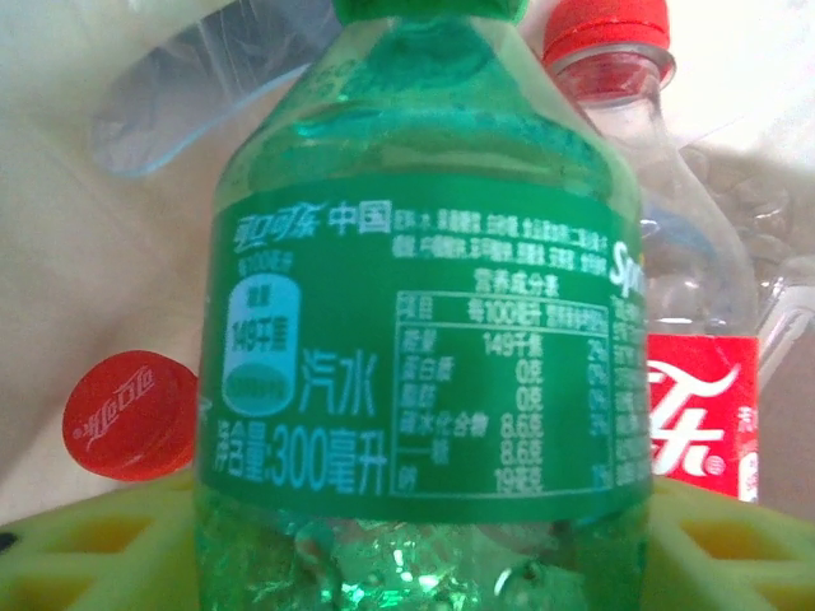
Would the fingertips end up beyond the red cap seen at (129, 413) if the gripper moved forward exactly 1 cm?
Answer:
no
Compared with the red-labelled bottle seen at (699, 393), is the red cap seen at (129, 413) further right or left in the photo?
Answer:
left
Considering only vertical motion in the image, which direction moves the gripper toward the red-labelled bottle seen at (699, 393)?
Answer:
up
